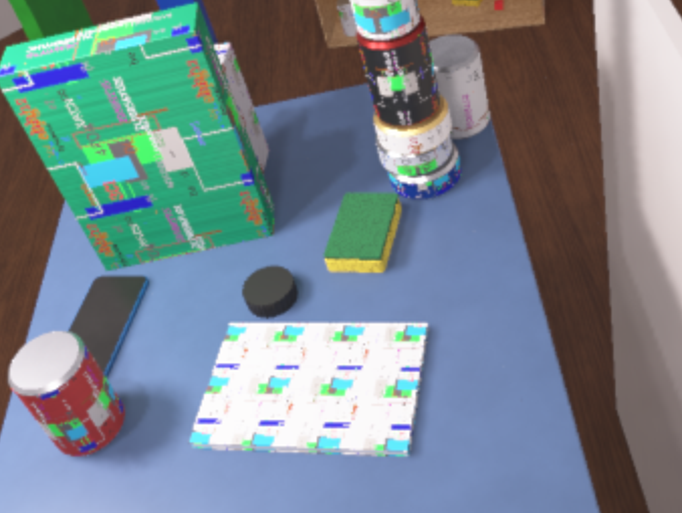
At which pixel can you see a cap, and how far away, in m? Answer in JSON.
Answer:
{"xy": [269, 291], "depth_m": 1.001}

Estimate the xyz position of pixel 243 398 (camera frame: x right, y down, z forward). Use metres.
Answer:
(-0.095, 0.138, 0.925)

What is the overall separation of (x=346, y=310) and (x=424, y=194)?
17.5 centimetres

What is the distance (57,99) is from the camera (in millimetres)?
940

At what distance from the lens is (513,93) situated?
8.590 feet

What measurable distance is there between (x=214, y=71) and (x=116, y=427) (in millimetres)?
368

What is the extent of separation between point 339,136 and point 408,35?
0.281 m

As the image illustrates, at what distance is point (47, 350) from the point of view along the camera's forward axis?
889 millimetres

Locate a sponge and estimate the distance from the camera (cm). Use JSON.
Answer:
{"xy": [364, 233], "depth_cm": 102.2}

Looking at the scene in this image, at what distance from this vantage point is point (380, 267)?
1003mm

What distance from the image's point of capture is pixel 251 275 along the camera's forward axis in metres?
1.024

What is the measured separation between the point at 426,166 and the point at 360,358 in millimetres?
245

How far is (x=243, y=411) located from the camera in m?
0.915

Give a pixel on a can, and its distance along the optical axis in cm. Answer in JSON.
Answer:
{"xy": [461, 83], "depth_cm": 107.3}

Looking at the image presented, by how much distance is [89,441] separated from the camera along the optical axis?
91.7 cm

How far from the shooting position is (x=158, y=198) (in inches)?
40.98

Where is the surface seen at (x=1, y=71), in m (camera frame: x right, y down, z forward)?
(-0.338, -0.184, 0.920)
